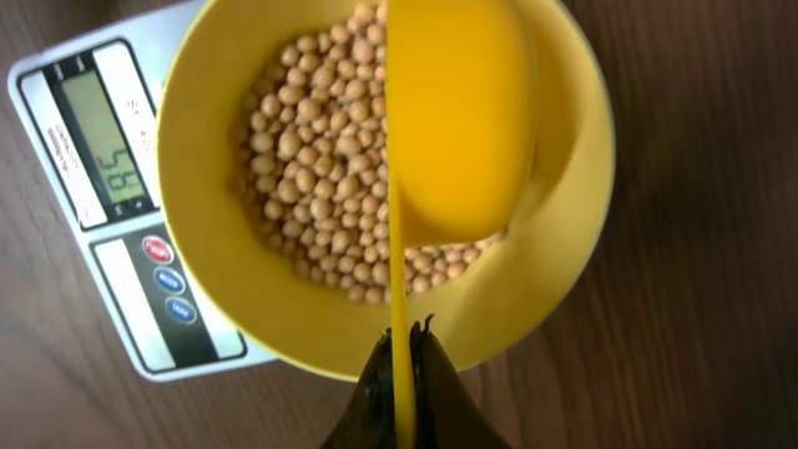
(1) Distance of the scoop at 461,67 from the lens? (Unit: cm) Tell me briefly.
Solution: The scoop at 461,67 sits 9 cm from the camera.
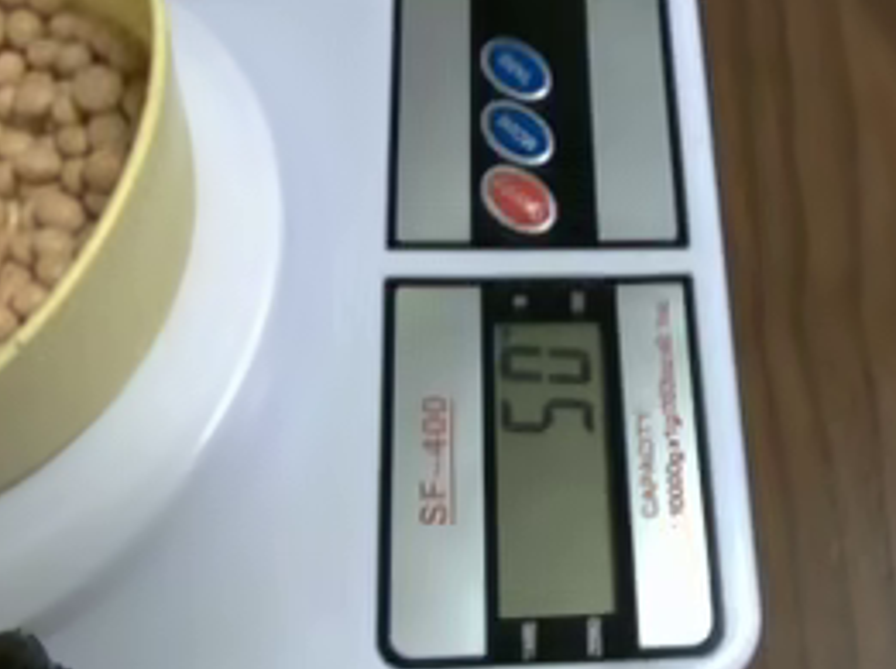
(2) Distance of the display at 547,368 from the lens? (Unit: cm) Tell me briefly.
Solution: The display at 547,368 sits 20 cm from the camera.
